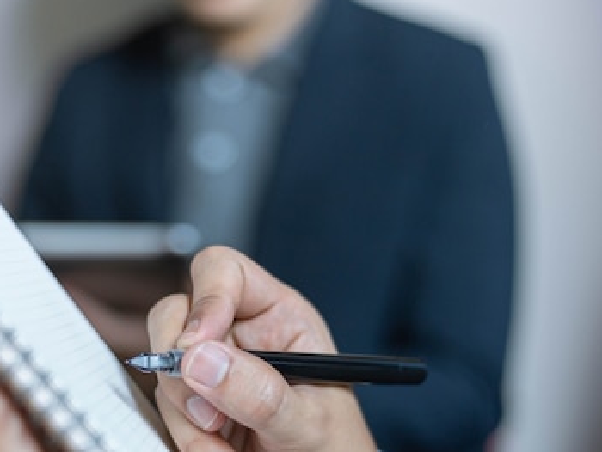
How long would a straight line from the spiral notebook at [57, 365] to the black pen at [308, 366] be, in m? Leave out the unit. 0.143
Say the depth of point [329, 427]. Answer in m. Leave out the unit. 0.620
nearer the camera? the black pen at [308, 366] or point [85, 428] point [85, 428]
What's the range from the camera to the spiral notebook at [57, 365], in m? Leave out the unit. 0.504
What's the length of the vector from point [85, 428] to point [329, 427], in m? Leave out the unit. 0.153
